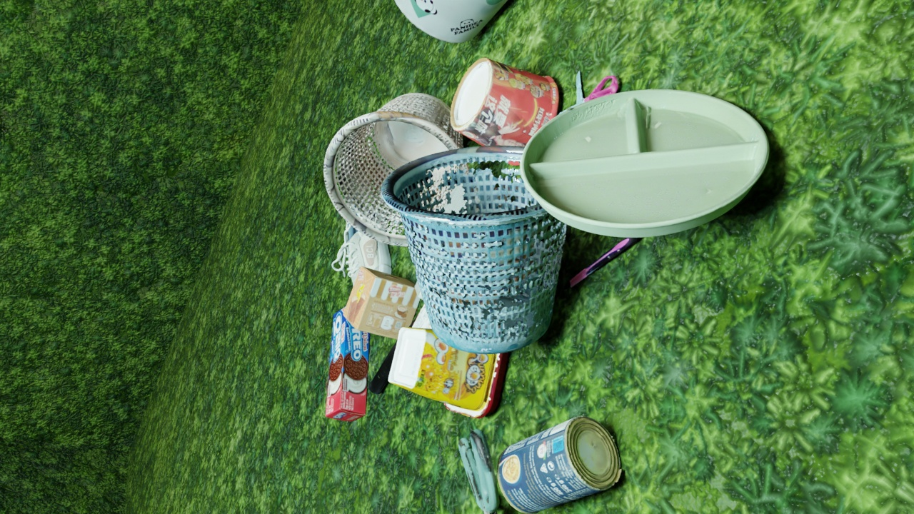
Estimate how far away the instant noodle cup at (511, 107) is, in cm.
94.0
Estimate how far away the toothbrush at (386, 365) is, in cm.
109.1
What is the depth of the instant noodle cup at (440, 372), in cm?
86.7
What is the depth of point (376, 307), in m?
1.079
